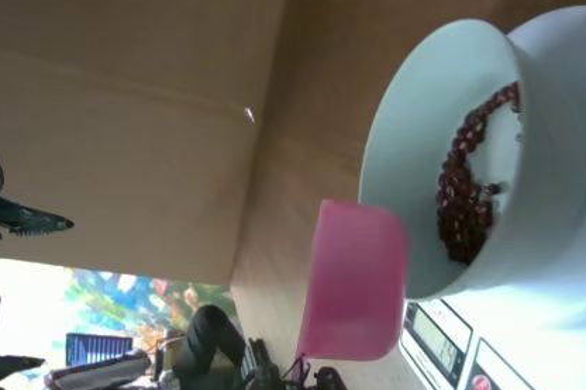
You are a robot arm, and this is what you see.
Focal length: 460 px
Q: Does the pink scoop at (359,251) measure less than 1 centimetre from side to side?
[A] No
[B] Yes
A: A
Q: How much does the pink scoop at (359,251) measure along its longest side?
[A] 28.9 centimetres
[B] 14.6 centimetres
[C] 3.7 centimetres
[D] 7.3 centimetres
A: C
